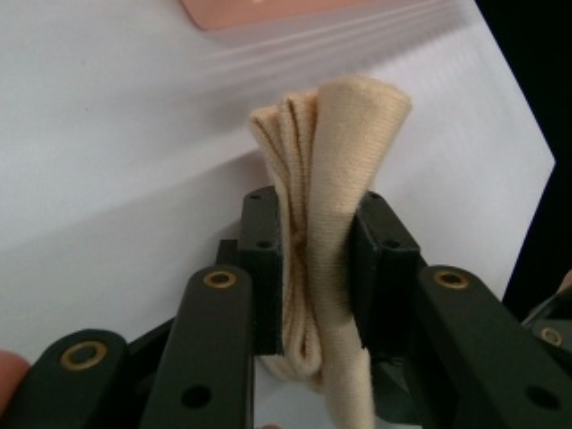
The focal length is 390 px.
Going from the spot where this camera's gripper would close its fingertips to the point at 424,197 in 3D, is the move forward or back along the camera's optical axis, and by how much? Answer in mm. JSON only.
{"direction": "forward", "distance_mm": 79}

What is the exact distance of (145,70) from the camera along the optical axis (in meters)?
0.108

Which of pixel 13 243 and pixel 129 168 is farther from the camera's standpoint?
pixel 129 168

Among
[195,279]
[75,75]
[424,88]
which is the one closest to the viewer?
[195,279]

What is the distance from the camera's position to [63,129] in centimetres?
8.8

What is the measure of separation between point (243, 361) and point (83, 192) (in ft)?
0.196

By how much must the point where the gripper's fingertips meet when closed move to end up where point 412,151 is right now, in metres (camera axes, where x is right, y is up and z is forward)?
(0.057, 0.038, 0.084)

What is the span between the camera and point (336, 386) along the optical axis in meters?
0.096

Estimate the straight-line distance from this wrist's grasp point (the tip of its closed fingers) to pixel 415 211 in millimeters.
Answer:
88

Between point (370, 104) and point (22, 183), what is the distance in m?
0.077

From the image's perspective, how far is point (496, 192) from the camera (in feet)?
0.839

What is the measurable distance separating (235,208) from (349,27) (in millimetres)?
128

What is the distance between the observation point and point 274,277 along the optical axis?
76mm

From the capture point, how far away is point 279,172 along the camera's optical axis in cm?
10.0

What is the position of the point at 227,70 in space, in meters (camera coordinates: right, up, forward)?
(-0.020, 0.048, 0.129)

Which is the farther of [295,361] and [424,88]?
[424,88]

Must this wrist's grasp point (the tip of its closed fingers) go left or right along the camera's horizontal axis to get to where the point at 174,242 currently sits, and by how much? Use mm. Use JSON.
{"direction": "left", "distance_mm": 35}

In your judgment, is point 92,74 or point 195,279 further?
point 92,74

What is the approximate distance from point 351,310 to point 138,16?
0.334 ft

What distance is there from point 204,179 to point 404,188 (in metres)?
0.106

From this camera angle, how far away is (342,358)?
0.310ft

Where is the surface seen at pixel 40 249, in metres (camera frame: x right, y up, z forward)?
(-0.051, -0.007, 0.078)

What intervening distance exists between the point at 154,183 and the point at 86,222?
0.067 ft

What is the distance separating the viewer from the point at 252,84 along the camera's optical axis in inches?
5.31

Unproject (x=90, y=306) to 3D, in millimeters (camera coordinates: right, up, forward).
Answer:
(-42, -20, 82)

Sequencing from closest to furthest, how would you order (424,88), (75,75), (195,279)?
(195,279)
(75,75)
(424,88)

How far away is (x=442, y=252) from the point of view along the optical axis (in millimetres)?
187
